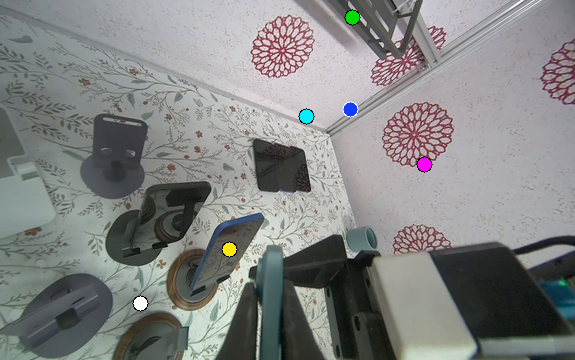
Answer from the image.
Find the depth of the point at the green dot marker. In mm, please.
about 385 mm

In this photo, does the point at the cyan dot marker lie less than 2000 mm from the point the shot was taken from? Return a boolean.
true

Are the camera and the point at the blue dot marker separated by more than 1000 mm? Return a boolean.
false

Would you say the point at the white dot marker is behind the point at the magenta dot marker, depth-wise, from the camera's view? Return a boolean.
false

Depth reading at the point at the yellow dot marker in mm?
about 265 mm

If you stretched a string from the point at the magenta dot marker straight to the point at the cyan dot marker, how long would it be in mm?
about 446 mm

